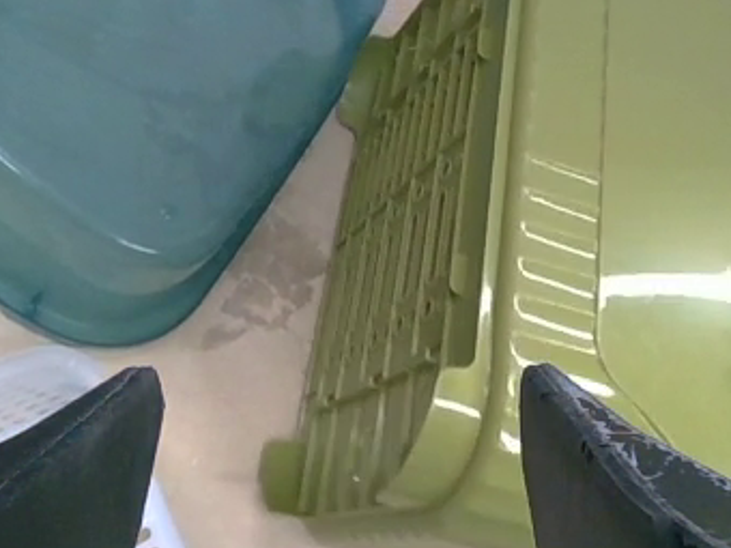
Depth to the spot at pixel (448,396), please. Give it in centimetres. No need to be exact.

33

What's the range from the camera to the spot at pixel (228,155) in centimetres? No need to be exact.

55

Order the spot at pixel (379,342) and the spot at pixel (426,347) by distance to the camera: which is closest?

spot at pixel (426,347)

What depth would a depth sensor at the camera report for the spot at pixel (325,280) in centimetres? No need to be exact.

58

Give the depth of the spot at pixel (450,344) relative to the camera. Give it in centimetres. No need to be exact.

35

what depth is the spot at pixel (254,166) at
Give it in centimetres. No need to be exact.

57

